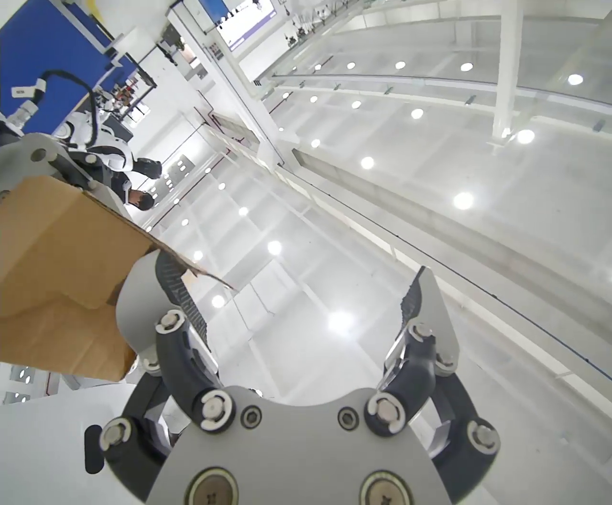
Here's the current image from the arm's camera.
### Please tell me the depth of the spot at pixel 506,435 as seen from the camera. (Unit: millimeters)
about 2482 millimeters

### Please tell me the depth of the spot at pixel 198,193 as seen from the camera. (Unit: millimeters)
about 7716 millimeters

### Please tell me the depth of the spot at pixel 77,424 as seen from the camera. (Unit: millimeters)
about 314 millimeters

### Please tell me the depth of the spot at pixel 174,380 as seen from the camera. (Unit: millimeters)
about 65 millimeters

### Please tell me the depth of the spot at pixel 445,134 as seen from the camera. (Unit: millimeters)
about 3828 millimeters

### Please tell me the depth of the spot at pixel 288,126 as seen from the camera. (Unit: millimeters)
about 6432 millimeters

